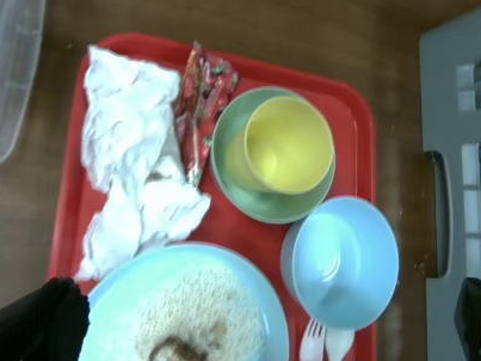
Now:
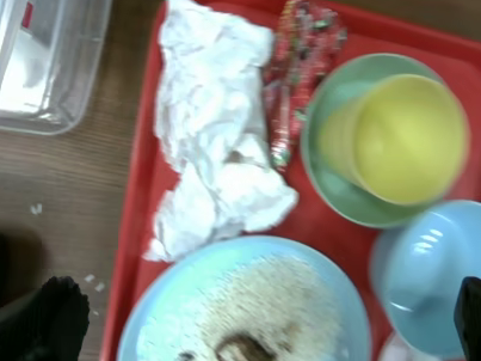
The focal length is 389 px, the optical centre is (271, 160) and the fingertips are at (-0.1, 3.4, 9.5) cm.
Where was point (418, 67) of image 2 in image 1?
[293, 96]
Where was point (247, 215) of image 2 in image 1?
[169, 226]
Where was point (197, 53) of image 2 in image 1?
[116, 94]
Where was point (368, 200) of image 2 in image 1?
[271, 202]
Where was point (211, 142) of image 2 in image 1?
[136, 161]
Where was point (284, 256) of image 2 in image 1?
[205, 263]
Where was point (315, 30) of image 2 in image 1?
[213, 75]
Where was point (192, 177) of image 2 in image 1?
[119, 195]
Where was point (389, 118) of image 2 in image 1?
[276, 133]
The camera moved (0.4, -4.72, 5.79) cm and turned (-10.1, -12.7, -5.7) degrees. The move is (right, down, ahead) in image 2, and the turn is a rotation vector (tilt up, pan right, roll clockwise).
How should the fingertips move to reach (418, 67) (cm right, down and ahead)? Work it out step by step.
Same point in image 1: (293, 96)
Lens distortion: small
With the camera's turn undone = (293, 96) rotated by (10.1, 12.7, 5.7) degrees = (396, 26)
Shift in y = 26 - 67 = -41 px
Pixels from centre = 26 - 160 = -134 px
Depth = (focal length × move down - pixels from centre × move ahead) / shift = (389 × (-4.72) - (-134) × 5.79) / (-41) = (-1836.08 - (-775.86)) / (-41) = -1060.22 / (-41) = 25.9 cm
Right of the camera = (x - centre x) × depth / focal length = (418 - 271) × 25.9 / 389 = 9.8 cm
Down from the camera = (y - centre y) × depth / focal length = (67 - 160) × 25.9 / 389 = -6.2 cm
From the fingertips = (right, down, depth) - fingertips = (9.8, -6.2, 25.9) - (-0.1, 3.4, 9.5) = (9.9, -9.6, 16.4) cm
Between the fingers? no
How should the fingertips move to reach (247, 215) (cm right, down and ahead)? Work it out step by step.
Same point in image 1: (169, 226)
Lens distortion: small
With the camera's turn undone = (169, 226) rotated by (10.1, 12.7, 5.7) degrees = (256, 150)
Shift in y = 150 - 215 = -65 px
Pixels from centre = 150 - 160 = -10 px
Depth = (focal length × move down - pixels from centre × move ahead) / shift = (389 × (-4.72) - (-10) × 5.79) / (-65) = (-1836.08 - (-57.9)) / (-65) = -1778.18 / (-65) = 27.4 cm
Right of the camera = (x - centre x) × depth / focal length = (247 - 271) × 27.4 / 389 = -1.7 cm
Down from the camera = (y - centre y) × depth / focal length = (215 - 160) × 27.4 / 389 = 3.9 cm
From the fingertips = (right, down, depth) - fingertips = (-1.7, 3.9, 27.4) - (-0.1, 3.4, 9.5) = (-1.6, 0.5, 17.9) cm
Between the fingers? no
